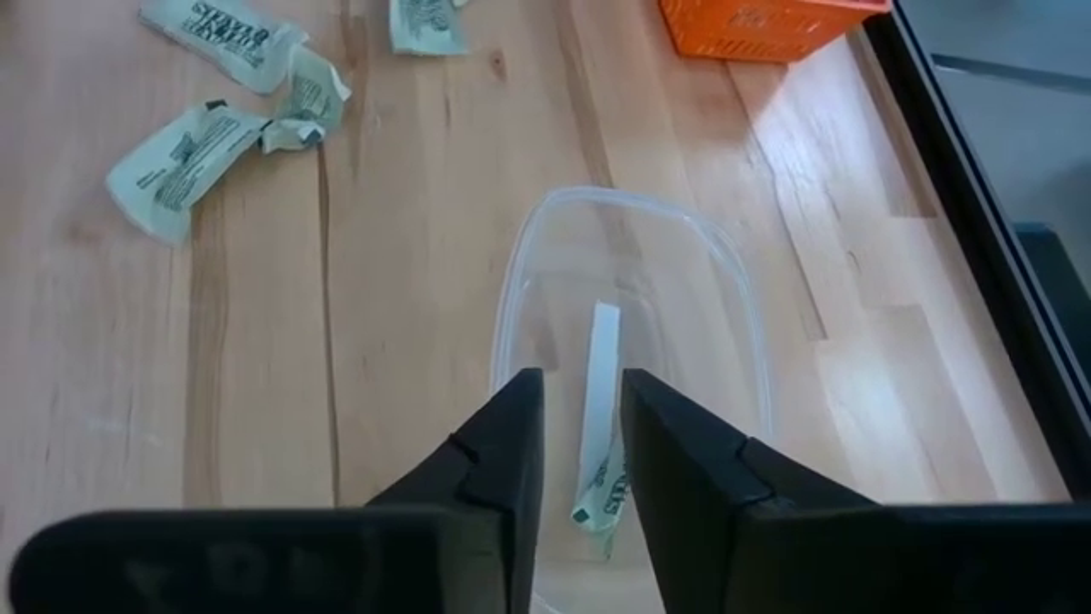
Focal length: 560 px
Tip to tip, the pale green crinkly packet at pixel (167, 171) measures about 57 millimeters.
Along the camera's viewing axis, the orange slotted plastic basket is 297 millimeters out.
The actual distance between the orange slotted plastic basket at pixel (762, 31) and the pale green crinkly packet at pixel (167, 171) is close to 289 millimeters.
